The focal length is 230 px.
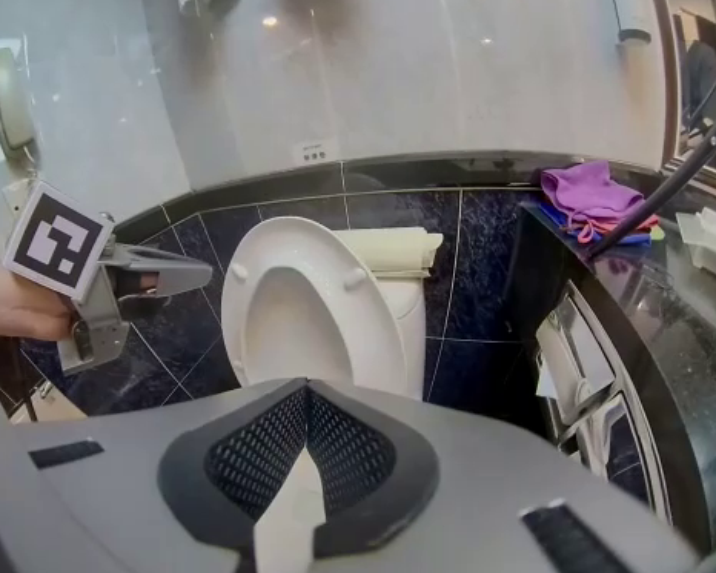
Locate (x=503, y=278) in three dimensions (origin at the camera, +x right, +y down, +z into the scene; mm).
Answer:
(329, -12, 503)

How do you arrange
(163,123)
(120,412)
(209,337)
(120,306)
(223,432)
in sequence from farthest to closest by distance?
(209,337) > (163,123) > (120,412) > (120,306) > (223,432)

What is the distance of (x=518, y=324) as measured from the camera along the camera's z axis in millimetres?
543

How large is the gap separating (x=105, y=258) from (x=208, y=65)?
530mm

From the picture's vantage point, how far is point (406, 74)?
307mm

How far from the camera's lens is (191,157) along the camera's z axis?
46.0 centimetres

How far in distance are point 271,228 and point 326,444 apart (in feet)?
1.023

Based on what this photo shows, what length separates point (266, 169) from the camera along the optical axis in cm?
45.7

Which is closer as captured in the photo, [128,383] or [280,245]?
[280,245]

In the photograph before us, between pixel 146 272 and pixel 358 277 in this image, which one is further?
pixel 358 277

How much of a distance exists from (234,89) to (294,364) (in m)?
0.606

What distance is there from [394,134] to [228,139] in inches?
14.85

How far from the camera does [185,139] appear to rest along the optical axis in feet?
1.407

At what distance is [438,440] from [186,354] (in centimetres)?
74.8

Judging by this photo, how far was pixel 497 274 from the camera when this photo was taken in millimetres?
500

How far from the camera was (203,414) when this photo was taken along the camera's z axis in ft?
0.208

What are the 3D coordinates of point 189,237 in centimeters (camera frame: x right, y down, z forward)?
(-48.1, -13.7, 54.6)

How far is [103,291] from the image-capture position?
11.3 cm

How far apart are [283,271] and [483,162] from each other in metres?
0.396

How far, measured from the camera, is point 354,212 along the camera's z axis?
48.4 cm

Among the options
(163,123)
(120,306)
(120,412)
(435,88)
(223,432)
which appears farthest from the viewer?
(163,123)

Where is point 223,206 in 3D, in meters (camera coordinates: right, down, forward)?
(-0.362, -0.217, 0.538)

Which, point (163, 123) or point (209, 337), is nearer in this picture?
point (163, 123)
